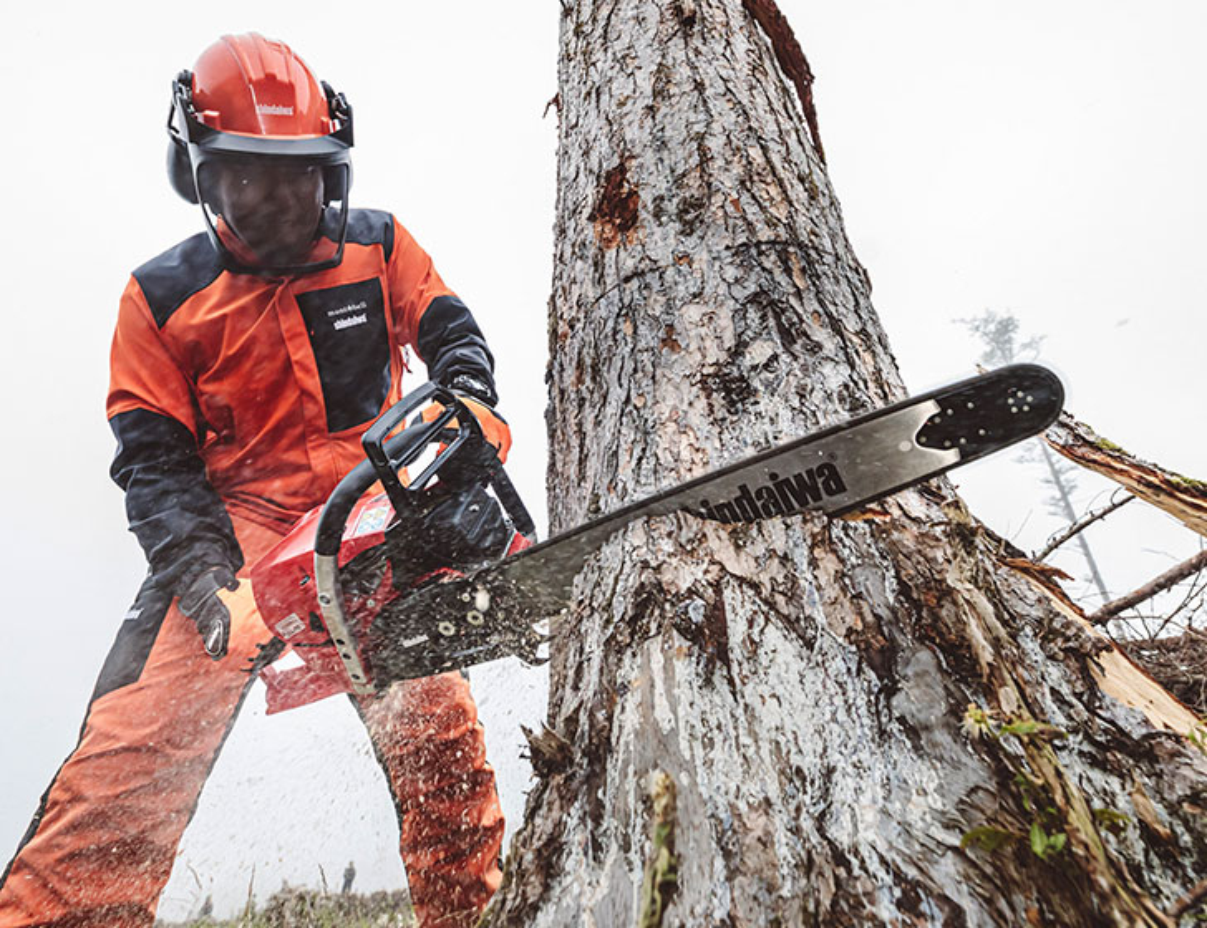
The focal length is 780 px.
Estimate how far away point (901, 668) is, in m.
0.462
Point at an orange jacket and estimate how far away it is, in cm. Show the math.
Location: (267, 383)
Endpoints: (121, 486), (433, 267)
Apparent span = sqrt((433 - 121)^2 + (486 - 267)^2) = 381 px
True span: about 60.3 cm
Distance = focal length * true span / apparent span = 780 * 60.3 / 381 = 123.4 cm
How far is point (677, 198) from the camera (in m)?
0.722
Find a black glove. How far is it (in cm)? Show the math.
Location: (211, 609)
Endpoints: (209, 569), (216, 660)
Apparent span = sqrt((216 - 209)^2 + (660 - 569)^2) = 91 px
True span: about 11.8 cm
Distance = focal length * true span / apparent span = 780 * 11.8 / 91 = 101.1 cm
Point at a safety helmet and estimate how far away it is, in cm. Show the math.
Location: (264, 151)
Endpoints: (222, 37), (302, 272)
Apparent span = sqrt((302 - 222)^2 + (272 - 37)^2) = 248 px
True span: about 38.3 cm
Distance = focal length * true span / apparent span = 780 * 38.3 / 248 = 120.5 cm
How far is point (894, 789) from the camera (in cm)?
42.2
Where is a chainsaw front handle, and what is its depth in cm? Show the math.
Location: (398, 494)
Endpoints: (329, 630), (451, 391)
Apparent span = sqrt((451 - 329)^2 + (630 - 391)^2) = 268 px
True span: about 28.5 cm
Distance = focal length * true span / apparent span = 780 * 28.5 / 268 = 82.9 cm
